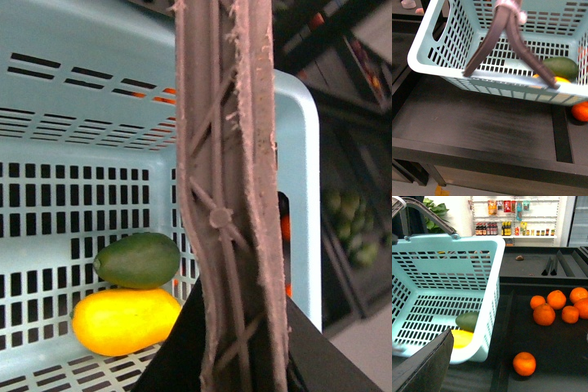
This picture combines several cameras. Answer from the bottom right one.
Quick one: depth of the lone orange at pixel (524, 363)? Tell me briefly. Estimated at 51.5cm.
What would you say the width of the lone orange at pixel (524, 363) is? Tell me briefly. Best guess: 7.6cm.
